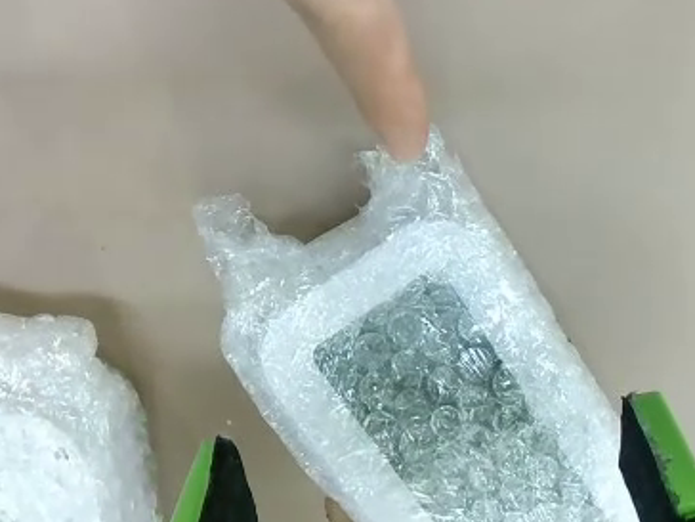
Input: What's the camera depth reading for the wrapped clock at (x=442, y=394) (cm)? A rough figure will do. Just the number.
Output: 18
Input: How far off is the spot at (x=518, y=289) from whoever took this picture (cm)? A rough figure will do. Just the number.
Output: 18
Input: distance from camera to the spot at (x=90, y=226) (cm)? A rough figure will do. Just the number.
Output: 22
